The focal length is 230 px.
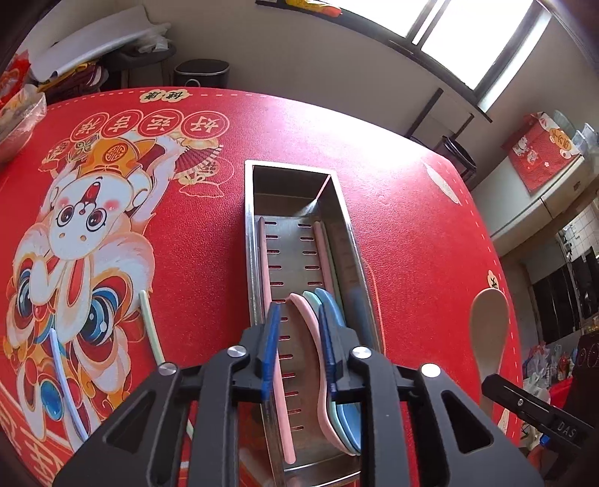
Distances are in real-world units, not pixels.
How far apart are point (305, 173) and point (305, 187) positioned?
20mm

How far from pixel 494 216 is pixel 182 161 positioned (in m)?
1.860

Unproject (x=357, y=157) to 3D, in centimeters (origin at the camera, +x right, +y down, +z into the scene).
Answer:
(9.7, -14.9, 34.4)

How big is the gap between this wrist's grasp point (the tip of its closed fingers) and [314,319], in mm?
50

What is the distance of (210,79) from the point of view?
67.3 centimetres

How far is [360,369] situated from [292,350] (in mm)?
112

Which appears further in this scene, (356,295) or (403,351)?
(403,351)

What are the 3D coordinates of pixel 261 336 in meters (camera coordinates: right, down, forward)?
(-0.015, 0.038, 0.094)

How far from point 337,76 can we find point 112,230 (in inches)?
45.42

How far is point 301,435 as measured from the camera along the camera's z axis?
142 mm

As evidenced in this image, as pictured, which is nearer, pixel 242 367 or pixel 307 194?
pixel 242 367

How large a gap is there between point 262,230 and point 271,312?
0.122 metres

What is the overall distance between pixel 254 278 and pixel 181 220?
0.107 metres

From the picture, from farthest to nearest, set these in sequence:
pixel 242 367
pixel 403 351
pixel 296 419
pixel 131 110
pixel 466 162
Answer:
pixel 466 162, pixel 131 110, pixel 403 351, pixel 296 419, pixel 242 367

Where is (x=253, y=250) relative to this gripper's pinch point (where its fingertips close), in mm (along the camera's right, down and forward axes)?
(-32, -34, 34)

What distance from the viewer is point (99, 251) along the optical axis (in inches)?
6.24

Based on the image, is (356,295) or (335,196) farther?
(335,196)

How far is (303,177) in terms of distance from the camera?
233mm

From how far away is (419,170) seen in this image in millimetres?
403

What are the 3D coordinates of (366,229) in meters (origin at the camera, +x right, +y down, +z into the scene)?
(0.083, -0.024, 0.270)

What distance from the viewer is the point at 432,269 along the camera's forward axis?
0.905ft

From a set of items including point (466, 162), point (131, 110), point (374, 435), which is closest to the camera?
point (374, 435)

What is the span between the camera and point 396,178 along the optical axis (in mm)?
352

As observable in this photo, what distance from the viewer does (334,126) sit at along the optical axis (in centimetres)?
37.4

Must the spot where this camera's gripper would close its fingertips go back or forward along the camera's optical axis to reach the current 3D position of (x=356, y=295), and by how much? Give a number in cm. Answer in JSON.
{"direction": "forward", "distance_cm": 5.5}

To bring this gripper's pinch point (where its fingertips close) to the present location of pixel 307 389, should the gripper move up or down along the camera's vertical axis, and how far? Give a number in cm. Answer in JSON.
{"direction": "down", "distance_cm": 7.9}

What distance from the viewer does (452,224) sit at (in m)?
0.352
